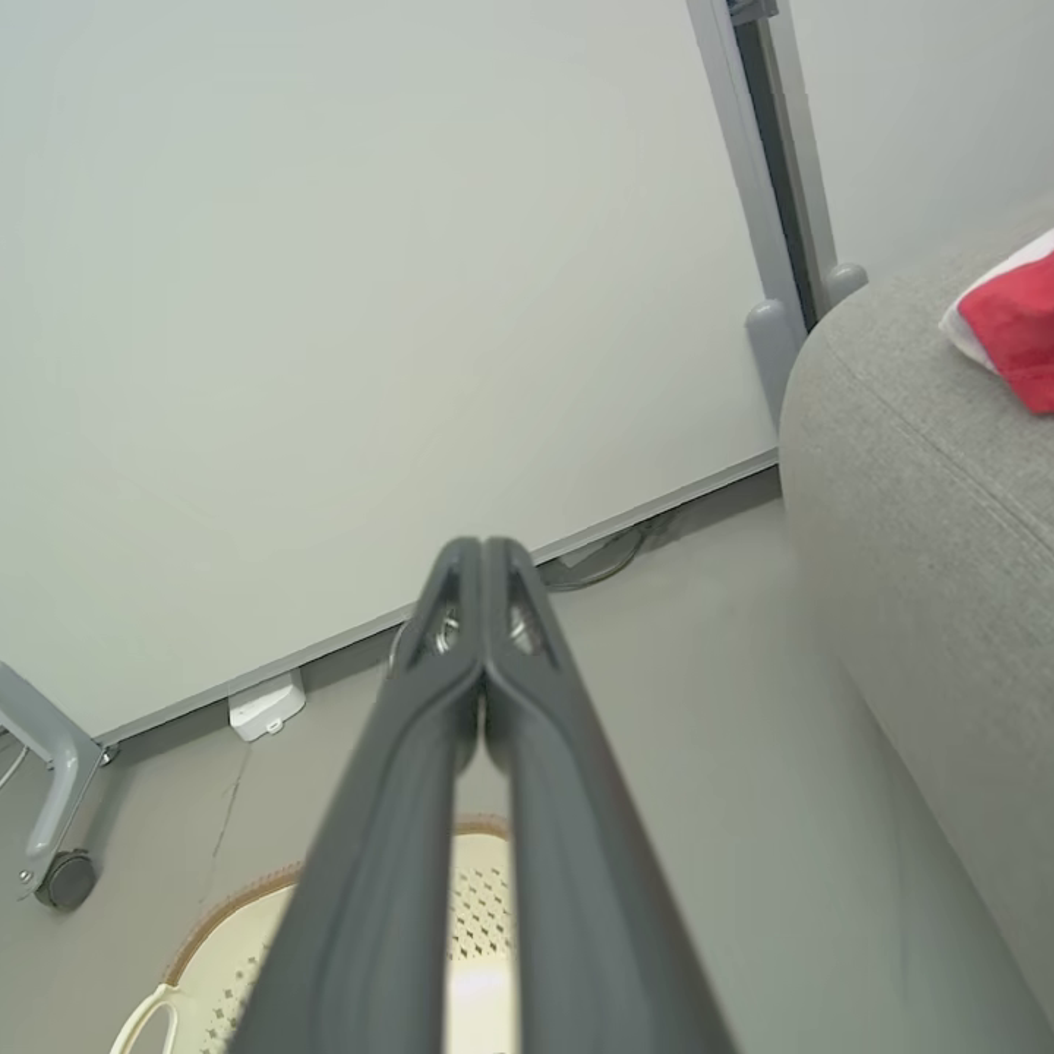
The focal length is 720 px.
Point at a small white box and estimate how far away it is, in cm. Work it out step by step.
Pixel: (268, 700)
Endpoints: (230, 723), (303, 693)
Apparent size = √((303 − 230)² + (723 − 693)²) = 79 px
Real size ≈ 9.7 cm
Distance from the camera = focal length × real size ÷ apparent size = 720 × 9.7 ÷ 79 = 88.4 cm
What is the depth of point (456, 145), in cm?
58.7
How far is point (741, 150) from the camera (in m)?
0.608
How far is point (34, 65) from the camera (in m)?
0.533
